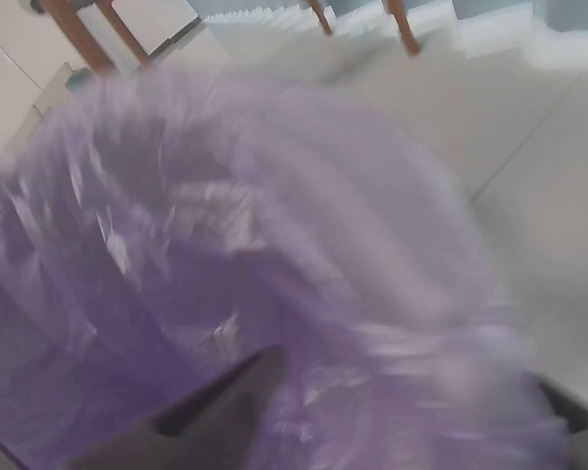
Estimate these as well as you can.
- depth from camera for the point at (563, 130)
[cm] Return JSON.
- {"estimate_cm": 21.8}
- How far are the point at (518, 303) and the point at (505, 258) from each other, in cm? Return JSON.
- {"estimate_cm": 4.5}
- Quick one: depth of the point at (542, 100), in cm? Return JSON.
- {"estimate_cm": 24.9}
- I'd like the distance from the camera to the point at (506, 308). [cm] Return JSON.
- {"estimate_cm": 19.5}
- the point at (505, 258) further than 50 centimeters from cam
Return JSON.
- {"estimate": false}
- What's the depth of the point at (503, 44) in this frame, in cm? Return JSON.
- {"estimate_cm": 32.8}
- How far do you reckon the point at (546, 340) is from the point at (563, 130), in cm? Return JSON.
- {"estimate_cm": 24.3}
